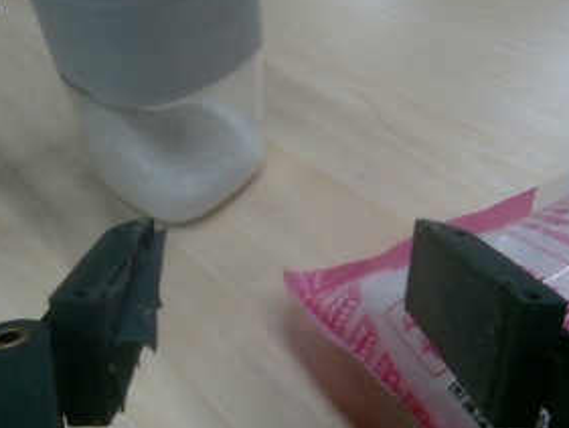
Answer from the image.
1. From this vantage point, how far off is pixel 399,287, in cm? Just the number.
15
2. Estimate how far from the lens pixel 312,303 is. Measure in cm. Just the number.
17
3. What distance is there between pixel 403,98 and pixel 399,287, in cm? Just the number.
16
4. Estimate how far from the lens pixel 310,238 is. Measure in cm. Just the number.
20
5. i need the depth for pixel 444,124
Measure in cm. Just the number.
26
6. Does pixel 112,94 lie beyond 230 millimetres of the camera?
No.
